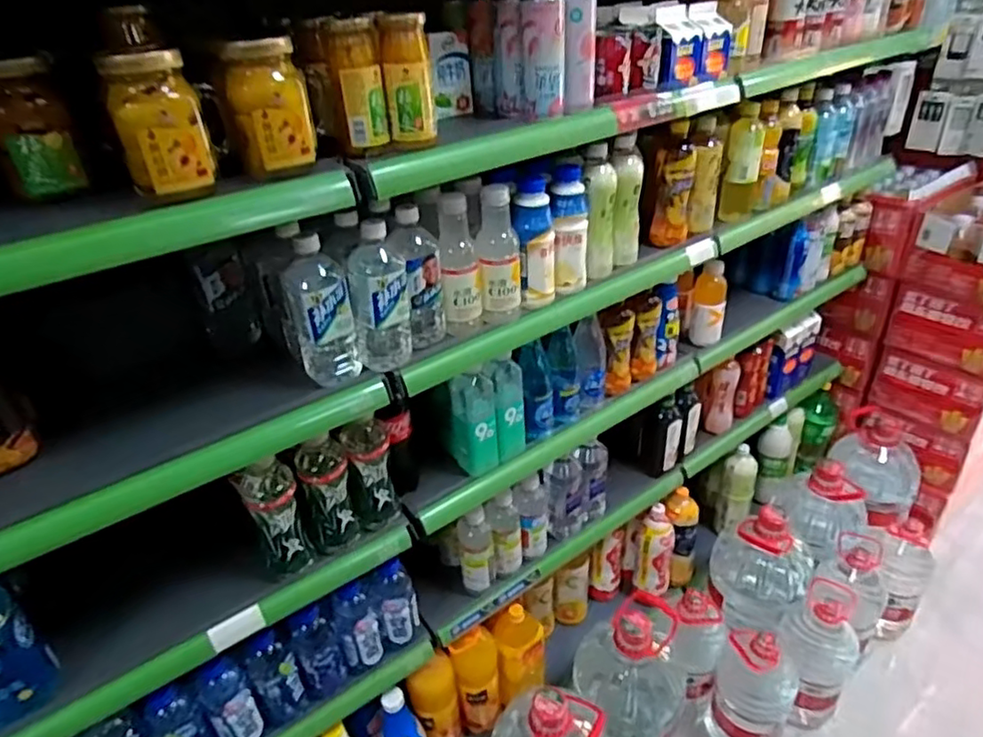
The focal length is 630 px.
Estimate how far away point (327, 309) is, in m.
0.76
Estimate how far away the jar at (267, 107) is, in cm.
65.0
